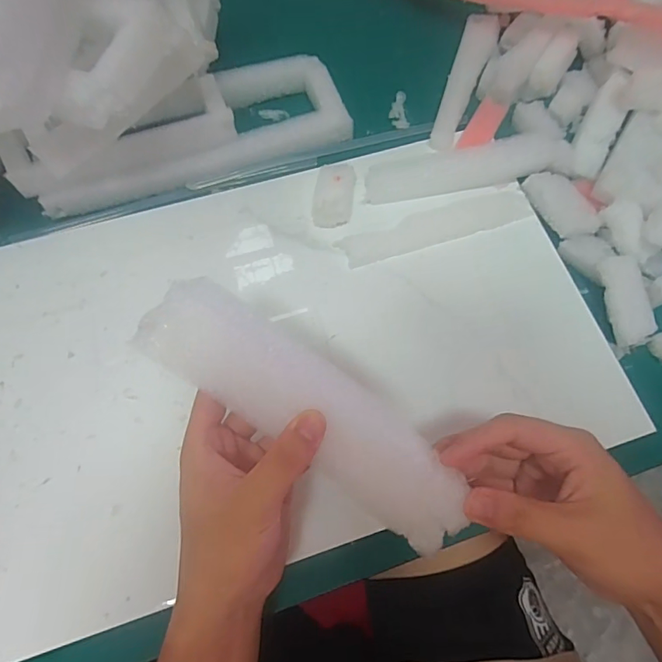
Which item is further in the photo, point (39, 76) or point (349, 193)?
point (349, 193)

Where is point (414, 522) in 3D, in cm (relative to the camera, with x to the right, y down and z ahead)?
(4.6, 10.5, 25.6)

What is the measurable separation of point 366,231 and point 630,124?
0.26m

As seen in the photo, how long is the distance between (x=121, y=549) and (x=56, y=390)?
0.12 metres

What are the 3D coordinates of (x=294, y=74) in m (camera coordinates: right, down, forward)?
(-0.035, -0.247, 0.449)

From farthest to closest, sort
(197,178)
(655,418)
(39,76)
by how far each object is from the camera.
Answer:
1. (197,178)
2. (655,418)
3. (39,76)

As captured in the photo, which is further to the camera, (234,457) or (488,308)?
(488,308)

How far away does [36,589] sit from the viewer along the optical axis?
302 mm

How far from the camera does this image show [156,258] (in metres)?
0.38

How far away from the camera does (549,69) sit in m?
0.44

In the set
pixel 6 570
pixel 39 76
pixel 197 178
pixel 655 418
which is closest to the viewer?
pixel 39 76

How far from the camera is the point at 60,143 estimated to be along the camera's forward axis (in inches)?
13.16

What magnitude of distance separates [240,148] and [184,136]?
0.161 feet

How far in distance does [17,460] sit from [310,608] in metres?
0.37

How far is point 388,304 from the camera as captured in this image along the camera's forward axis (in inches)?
14.78

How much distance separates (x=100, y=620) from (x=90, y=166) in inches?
12.39

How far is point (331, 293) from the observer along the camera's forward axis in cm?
37.4

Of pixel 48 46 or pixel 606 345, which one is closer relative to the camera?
pixel 48 46

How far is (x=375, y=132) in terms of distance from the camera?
0.44 metres

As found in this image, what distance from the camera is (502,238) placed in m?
0.39

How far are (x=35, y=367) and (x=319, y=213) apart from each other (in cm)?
25.0

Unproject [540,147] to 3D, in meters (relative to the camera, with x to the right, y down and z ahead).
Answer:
(0.183, -0.160, 0.409)

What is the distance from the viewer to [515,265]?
0.39 m
